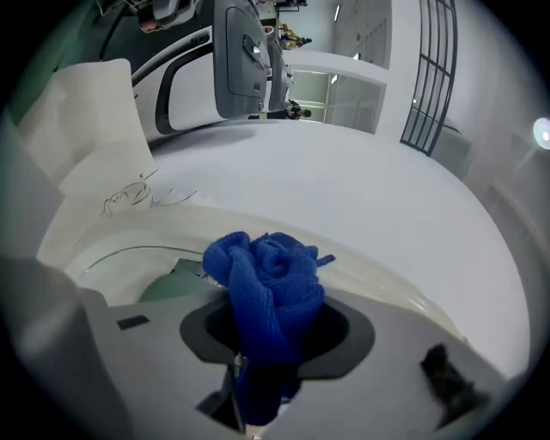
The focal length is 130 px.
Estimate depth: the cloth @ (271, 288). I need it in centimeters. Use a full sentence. The distance from the camera to the cloth @ (271, 288) is 7.4 centimeters.
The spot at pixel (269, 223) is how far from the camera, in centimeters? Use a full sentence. The spot at pixel (269, 223) has a depth from the camera of 14.1 centimeters.
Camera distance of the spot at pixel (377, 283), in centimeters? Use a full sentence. The z-distance from the camera to the spot at pixel (377, 283) is 9.1 centimeters.
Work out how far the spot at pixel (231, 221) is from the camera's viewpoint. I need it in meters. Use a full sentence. From where the picture was taken, the spot at pixel (231, 221) is about 0.141 meters away.
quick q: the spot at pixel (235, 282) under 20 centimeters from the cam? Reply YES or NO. YES
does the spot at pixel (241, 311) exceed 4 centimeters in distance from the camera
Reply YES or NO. YES
